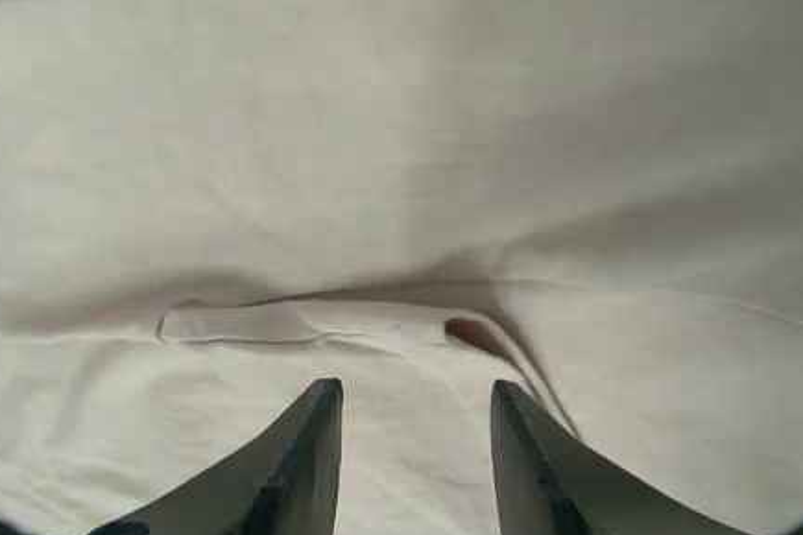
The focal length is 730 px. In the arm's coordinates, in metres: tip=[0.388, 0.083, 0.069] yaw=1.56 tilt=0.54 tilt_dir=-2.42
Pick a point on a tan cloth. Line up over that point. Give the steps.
Tan cloth: pixel (650, 161)
Where the gripper would land: (491, 282)
Error right in the image ≈ 0.037 m
Error up in the image ≈ 0.037 m
Image right, in the arm's axes = (cos(yaw), sin(yaw)) = (cos(1.56), sin(1.56)) = (0.011, 1.000)
Image up, in the arm's axes = (-sin(yaw), cos(yaw)) = (-1.000, 0.011)
Move = error right × image right + error up × image up = 0.037 × (0.011, 1.000) + 0.037 × (-1.000, 0.011) = (-0.037, 0.037) m
Goal = tip + move = (0.388, 0.083) + (-0.037, 0.037) = (0.351, 0.120) m
Length of the move = √((-0.037)² + 0.037²) = 0.052 m
Lined up before moving (within 0.02 m)? 0.052 ≥ 0.02, so no
